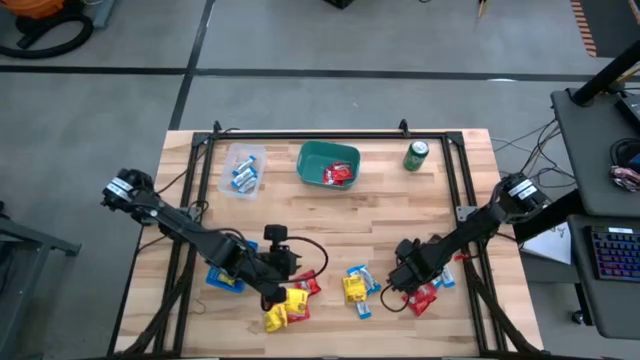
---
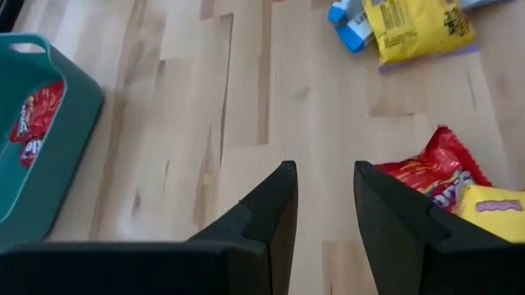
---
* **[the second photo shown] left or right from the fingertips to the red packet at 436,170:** right
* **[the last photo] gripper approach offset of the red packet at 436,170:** 9.5 centimetres
